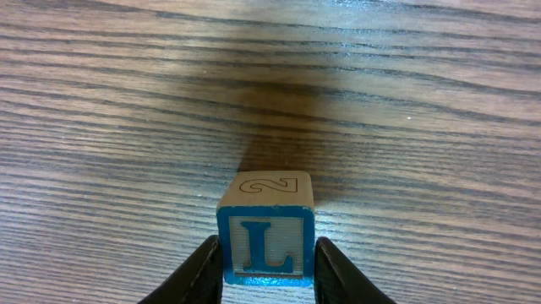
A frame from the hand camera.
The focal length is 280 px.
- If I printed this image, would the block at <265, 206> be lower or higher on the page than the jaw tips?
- In the image, the block at <265, 206> appears higher than the jaw tips.
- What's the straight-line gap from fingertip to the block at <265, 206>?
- 2.2 cm, roughly.
